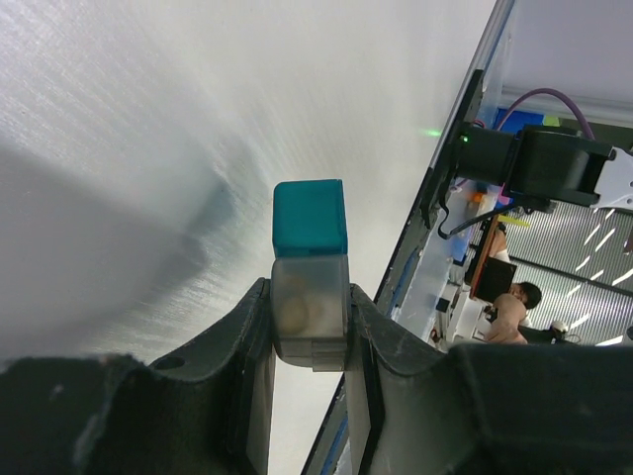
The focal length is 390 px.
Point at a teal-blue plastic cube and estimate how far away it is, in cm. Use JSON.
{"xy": [310, 218], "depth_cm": 12.1}
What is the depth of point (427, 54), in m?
0.29
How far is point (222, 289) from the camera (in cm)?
15.3
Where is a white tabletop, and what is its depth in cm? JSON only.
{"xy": [148, 89], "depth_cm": 9.9}
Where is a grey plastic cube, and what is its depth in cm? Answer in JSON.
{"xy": [310, 322], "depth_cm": 10.6}
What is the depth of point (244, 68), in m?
0.13
